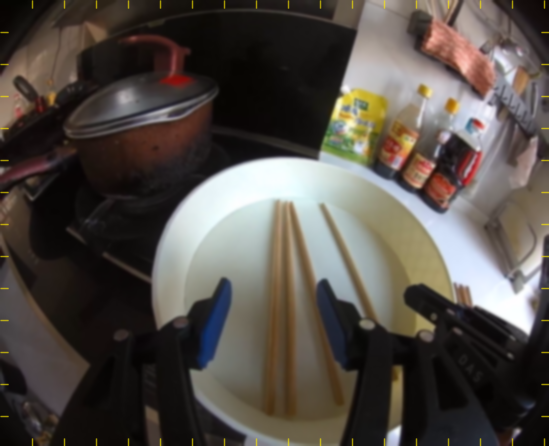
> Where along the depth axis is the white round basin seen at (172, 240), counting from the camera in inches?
6.0
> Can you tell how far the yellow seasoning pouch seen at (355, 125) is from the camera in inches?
16.2
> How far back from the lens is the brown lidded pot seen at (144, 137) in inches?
5.7
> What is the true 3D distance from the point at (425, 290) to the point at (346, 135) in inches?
15.6
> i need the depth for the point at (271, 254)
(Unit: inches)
8.6
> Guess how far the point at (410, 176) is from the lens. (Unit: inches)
16.0
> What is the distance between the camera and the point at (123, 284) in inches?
7.3
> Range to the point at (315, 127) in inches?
15.5
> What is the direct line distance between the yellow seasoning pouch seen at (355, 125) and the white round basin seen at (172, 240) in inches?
17.6
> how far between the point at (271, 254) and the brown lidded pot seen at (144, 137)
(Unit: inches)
6.7
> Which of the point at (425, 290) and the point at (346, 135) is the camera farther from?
point at (346, 135)
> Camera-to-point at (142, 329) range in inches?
6.4
